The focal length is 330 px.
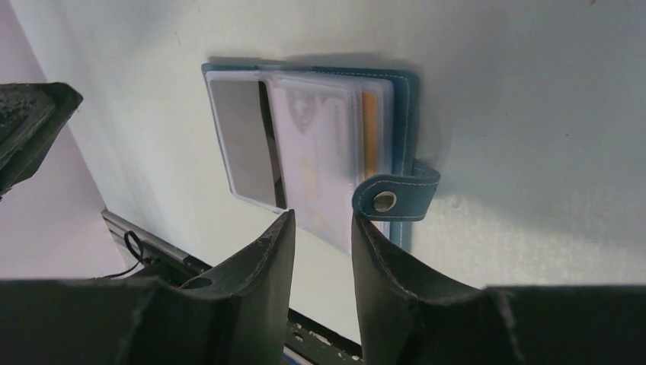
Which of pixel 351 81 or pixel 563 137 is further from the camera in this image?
pixel 351 81

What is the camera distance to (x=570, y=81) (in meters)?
0.10

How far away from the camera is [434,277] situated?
7.8cm

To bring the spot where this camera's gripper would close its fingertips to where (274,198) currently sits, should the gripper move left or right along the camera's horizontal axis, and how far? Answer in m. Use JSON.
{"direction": "left", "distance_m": 0.033}

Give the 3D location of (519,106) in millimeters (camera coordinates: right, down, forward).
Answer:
(70, -28, 117)

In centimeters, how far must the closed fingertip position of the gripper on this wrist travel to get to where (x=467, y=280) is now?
7.9

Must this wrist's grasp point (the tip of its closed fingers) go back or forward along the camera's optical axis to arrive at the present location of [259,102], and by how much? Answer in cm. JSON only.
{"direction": "forward", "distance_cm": 4.3}

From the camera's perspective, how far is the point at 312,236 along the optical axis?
9.09 inches

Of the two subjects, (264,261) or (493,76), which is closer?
(264,261)

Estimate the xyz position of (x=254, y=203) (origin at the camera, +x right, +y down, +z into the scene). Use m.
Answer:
(-0.053, 0.015, 0.244)

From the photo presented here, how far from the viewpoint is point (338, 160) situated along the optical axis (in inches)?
6.39

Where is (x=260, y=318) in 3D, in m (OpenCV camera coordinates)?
(-0.014, 0.028, 0.069)

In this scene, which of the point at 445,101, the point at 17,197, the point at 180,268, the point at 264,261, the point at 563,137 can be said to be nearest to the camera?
the point at 264,261

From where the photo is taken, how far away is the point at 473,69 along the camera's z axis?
12.3cm

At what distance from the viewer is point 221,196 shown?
299mm

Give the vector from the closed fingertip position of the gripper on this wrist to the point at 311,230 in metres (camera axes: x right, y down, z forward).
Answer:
(-0.007, 0.013, 0.058)

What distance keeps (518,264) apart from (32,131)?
0.24 metres

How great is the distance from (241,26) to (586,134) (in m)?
0.18

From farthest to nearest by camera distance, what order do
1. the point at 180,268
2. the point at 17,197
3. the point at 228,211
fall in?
the point at 17,197, the point at 180,268, the point at 228,211

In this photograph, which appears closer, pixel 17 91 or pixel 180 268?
pixel 17 91

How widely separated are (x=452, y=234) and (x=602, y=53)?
0.295ft

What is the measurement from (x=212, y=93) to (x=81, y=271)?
0.66m

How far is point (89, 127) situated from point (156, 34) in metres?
0.33

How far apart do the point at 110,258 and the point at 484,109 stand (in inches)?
31.83

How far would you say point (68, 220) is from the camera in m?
0.64

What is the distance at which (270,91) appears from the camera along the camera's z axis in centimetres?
18.2

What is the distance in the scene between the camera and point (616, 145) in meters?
0.10
